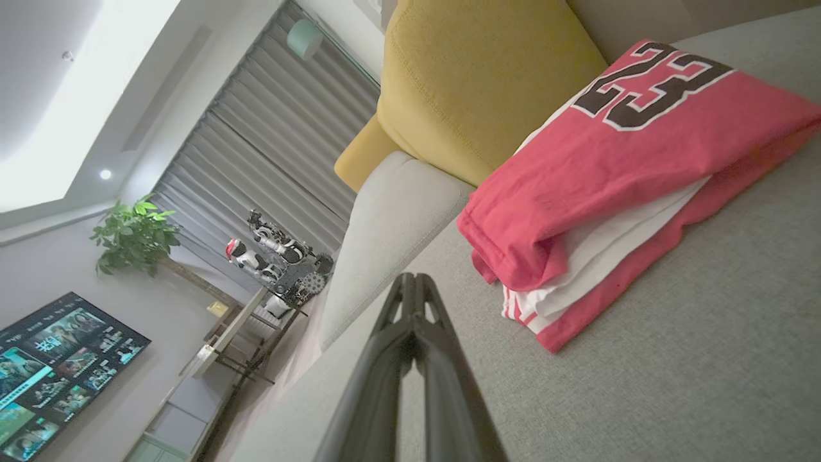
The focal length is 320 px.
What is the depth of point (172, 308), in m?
2.941
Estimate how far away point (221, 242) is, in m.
3.867
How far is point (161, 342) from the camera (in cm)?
263.8
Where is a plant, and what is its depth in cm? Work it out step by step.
Pixel: (135, 235)
Opposite edges: (104, 273), (161, 210)
Span in the image = sqrt((161 - 104)**2 + (273 - 210)**2) = 85 px
Actual span ~ 76.0 cm
Depth = focal length * actual span / span in the image = 320 * 76.0 / 85 = 286.1 cm
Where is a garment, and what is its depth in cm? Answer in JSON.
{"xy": [609, 179], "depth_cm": 20.9}
